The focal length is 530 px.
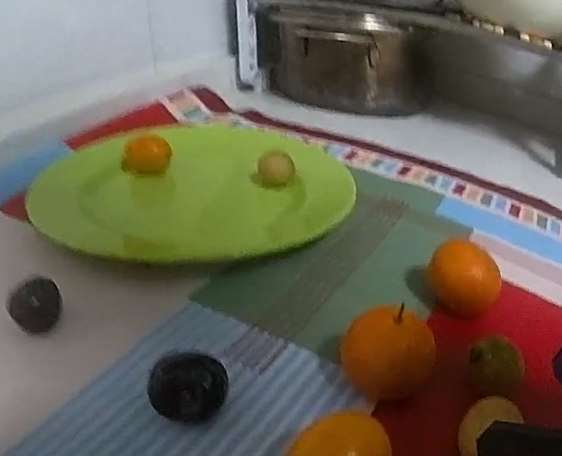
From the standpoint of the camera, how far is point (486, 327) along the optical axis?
26.4 centimetres

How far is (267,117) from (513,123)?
13.80 inches

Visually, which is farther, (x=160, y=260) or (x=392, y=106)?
(x=392, y=106)

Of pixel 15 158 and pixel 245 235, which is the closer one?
pixel 245 235

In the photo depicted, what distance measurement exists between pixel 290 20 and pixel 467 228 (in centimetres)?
31.2

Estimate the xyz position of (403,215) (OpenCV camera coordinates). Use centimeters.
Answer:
(8.7, -1.2, 36.8)

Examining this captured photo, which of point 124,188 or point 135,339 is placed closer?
point 135,339

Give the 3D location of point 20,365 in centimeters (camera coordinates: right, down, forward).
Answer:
(-11.9, 6.0, 21.3)

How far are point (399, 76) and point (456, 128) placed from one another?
88mm

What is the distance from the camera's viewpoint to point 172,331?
9.49 inches

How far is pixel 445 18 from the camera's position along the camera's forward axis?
1.665 ft

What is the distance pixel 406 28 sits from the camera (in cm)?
53.5

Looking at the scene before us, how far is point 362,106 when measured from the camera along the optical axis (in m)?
0.577

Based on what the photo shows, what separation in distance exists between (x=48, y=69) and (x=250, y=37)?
265 millimetres

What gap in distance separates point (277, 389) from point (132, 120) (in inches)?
13.59

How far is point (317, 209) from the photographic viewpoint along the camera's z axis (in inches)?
13.11

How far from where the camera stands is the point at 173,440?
18.5cm

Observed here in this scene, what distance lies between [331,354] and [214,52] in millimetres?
478

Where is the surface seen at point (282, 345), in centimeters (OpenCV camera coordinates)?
(0.1, 5.3, 23.9)

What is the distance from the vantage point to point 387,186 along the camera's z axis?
0.411 meters

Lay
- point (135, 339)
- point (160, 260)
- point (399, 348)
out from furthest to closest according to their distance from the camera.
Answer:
1. point (160, 260)
2. point (135, 339)
3. point (399, 348)

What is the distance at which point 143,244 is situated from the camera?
0.941 ft

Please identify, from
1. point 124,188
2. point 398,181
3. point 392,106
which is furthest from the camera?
point 392,106
